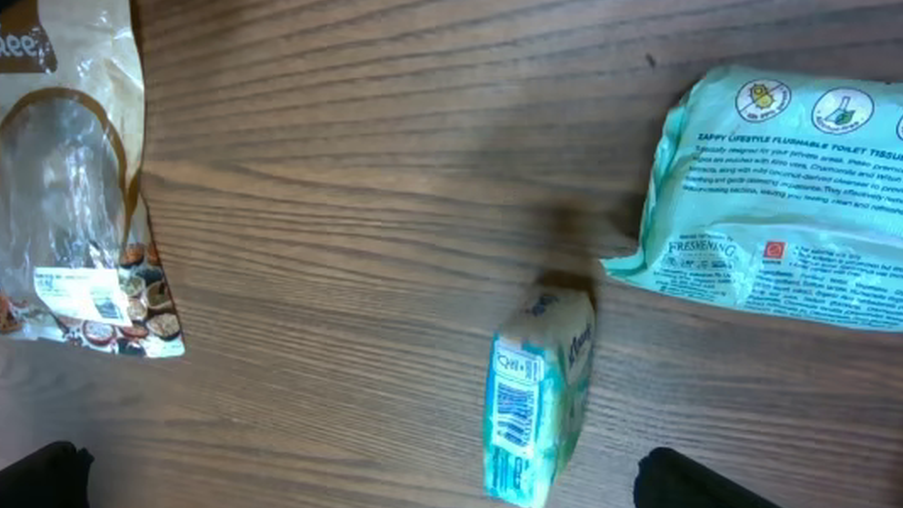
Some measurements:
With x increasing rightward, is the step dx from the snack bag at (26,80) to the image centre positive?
yes
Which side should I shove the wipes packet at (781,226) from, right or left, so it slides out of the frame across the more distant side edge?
right
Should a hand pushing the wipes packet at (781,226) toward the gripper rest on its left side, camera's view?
no
